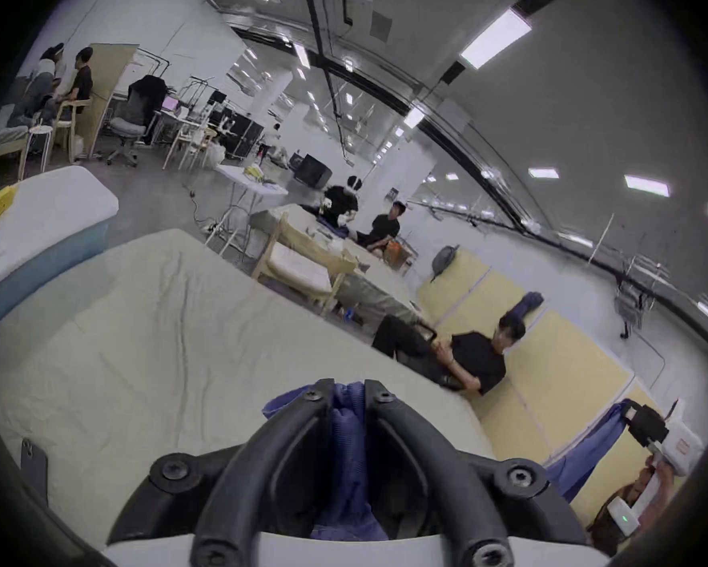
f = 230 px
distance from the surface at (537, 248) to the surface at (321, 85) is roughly 29.3 ft
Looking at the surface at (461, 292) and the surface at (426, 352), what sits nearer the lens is the surface at (426, 352).
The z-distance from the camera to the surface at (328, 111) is 19.8 ft.
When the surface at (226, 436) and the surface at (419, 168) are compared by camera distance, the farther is the surface at (419, 168).
